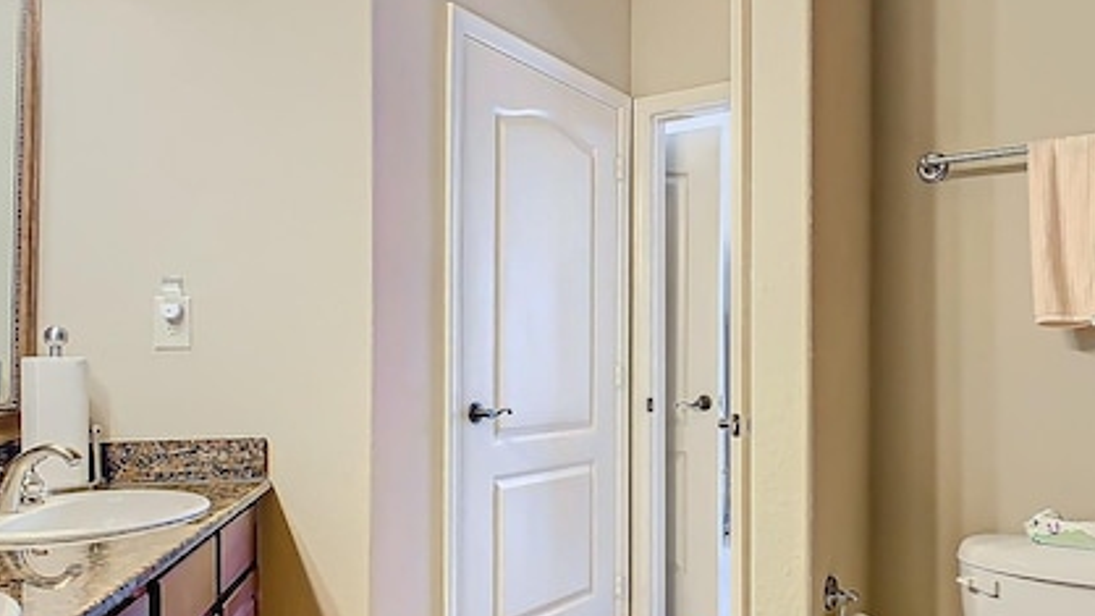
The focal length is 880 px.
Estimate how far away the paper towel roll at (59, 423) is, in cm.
199.6
